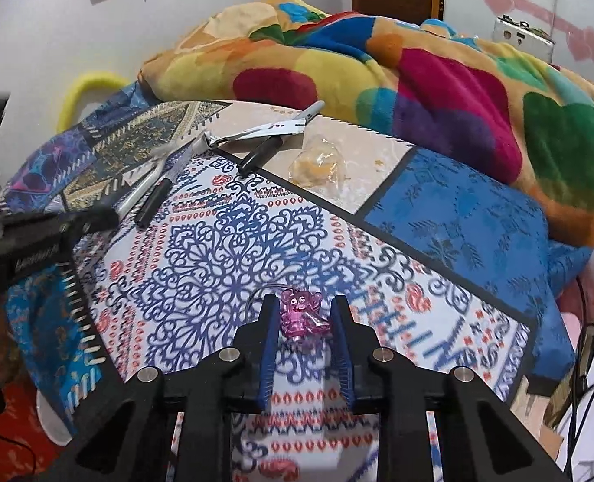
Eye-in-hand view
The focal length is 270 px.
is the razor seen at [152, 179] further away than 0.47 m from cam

No

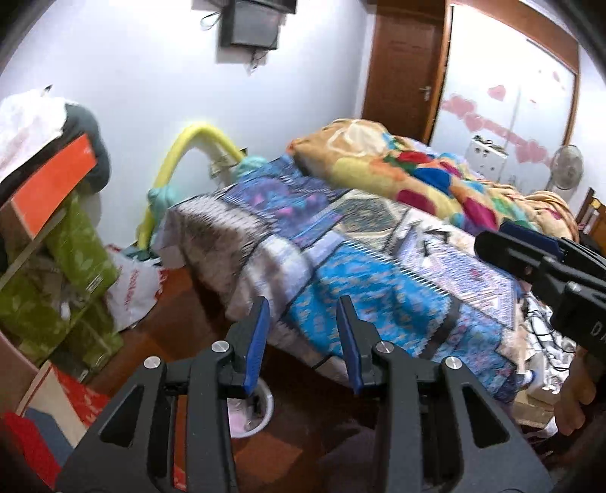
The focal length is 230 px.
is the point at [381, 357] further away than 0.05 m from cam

Yes

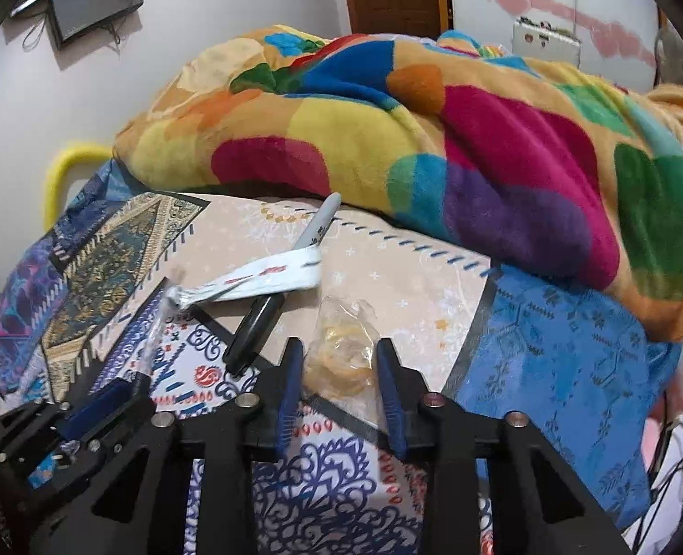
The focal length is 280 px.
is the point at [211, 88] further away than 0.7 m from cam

No

